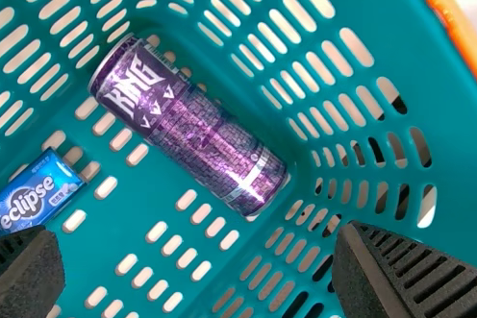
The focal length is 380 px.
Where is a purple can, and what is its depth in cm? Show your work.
Position in the image: (190, 129)
Endpoints: (106, 57), (269, 202)
Size in pixels = √((269 − 106)² + (202 − 57)²) = 218 px
True size ≈ 15.2 cm
Depth = focal length × true size ÷ size in pixels = 380 × 15.2 ÷ 218 = 26.5 cm
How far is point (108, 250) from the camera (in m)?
0.314
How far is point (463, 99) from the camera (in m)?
0.180
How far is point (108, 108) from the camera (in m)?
0.264
